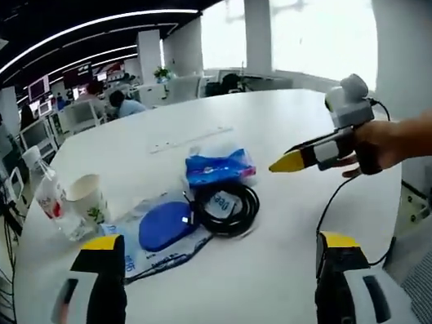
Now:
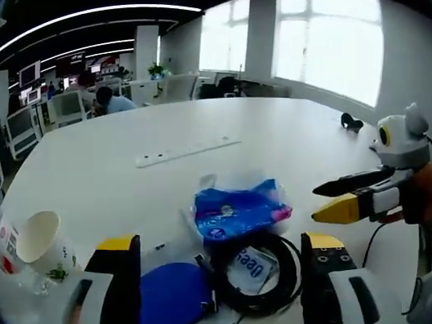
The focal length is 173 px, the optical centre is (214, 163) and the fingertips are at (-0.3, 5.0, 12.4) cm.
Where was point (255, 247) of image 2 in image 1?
[225, 191]
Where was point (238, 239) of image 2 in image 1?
[213, 184]
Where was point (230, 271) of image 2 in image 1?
[207, 206]
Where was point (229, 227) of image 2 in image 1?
[208, 178]
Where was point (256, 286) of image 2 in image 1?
[224, 215]
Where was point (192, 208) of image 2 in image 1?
[184, 169]
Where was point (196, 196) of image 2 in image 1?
[186, 159]
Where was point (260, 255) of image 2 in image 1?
[228, 195]
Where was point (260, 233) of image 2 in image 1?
[229, 181]
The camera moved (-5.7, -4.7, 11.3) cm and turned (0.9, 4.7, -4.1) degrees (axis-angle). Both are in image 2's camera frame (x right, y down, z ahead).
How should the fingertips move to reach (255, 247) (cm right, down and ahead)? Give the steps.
Same point in image 1: (225, 191)
Lens distortion: too large to triangulate
Estimated depth ~ 18.4 cm
Right of the camera ~ 4.8 cm
Down from the camera ~ 9.9 cm
Offset = (right, down, depth) - fingertips = (4.8, 9.9, 18.4) - (-0.3, 5.0, 12.4) = (5.1, 4.9, 6.0) cm
Would closing now pinch that exact spot? no
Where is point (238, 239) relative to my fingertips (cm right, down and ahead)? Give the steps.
Same point in image 1: (213, 184)
Lens distortion: too large to triangulate
Estimated depth ~ 18.8 cm
Right of the camera ~ 2.8 cm
Down from the camera ~ 8.8 cm
Offset = (right, down, depth) - fingertips = (2.8, 8.8, 18.8) - (-0.3, 5.0, 12.4) = (3.1, 3.8, 6.4) cm
Would closing now pinch that exact spot? no
